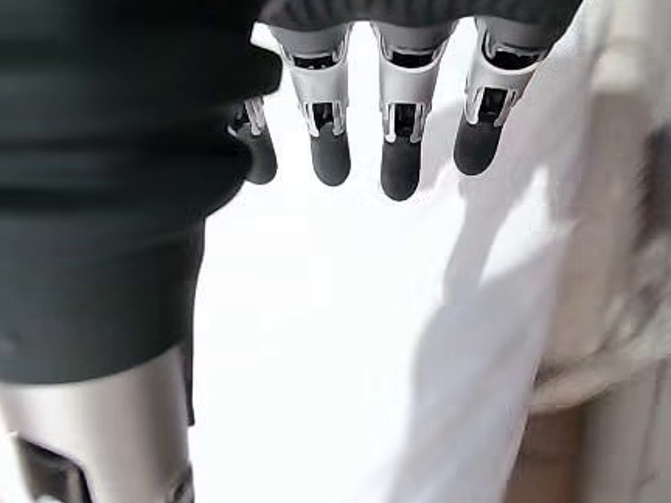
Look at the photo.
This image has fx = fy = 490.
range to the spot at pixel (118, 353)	61 millimeters
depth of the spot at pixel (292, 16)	92 millimeters
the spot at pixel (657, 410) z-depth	624 millimeters
